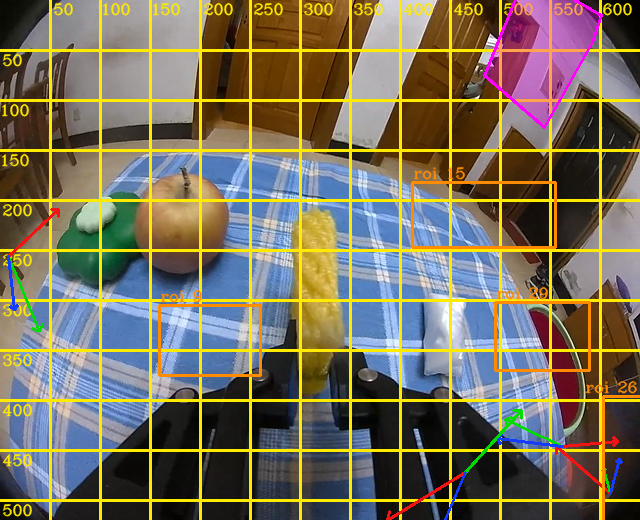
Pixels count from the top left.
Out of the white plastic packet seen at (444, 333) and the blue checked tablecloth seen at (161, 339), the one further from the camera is the white plastic packet.
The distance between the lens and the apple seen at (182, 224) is 0.128 metres.
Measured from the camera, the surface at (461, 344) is 0.148 metres away.
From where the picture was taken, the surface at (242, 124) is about 1.736 metres away.
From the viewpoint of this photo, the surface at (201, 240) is 0.138 metres away.
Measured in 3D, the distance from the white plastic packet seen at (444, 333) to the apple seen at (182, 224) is 0.188 metres.
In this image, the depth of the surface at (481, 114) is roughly 1.496 metres.
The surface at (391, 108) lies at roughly 1.411 metres from the camera.
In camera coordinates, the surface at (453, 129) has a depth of 2.250 metres.
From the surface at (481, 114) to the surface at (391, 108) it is 0.961 metres.
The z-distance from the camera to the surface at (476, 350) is 0.182 metres.
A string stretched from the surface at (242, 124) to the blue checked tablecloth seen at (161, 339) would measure 2.079 metres.
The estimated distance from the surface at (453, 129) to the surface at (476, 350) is 3.036 metres.
